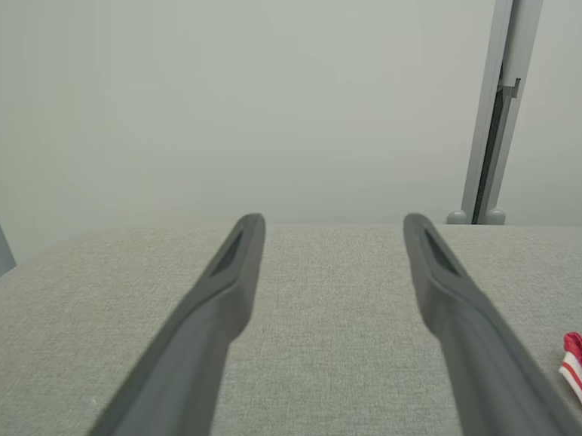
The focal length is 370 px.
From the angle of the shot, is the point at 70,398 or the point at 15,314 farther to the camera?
the point at 15,314

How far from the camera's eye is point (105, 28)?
641mm

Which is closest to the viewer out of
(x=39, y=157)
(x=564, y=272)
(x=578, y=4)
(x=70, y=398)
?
(x=70, y=398)

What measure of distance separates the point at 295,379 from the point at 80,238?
0.355m

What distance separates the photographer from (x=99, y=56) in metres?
0.665

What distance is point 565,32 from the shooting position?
1.801ft

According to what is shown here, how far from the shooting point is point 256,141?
2.295 feet

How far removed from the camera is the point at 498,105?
639 mm

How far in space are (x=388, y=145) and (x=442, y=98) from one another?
0.128m

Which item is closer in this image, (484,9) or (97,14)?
(484,9)

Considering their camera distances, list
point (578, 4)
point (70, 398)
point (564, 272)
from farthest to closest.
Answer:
point (578, 4) → point (564, 272) → point (70, 398)

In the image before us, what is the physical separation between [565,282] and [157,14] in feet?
2.267

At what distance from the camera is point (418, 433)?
202mm

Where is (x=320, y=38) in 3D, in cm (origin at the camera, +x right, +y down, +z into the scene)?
(4.8, -30.3, 60.4)

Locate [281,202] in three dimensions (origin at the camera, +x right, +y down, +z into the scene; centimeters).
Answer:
(-1.8, -3.0, 75.1)

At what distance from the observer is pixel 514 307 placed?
0.276m

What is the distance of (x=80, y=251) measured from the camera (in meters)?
0.439

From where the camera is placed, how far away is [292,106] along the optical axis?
66.1 centimetres

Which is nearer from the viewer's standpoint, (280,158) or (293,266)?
(293,266)

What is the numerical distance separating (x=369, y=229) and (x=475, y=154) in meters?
0.381

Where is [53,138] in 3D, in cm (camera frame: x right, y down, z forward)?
(-44.7, -15.1, 74.6)

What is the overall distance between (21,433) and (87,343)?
0.069m

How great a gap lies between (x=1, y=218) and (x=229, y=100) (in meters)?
0.573
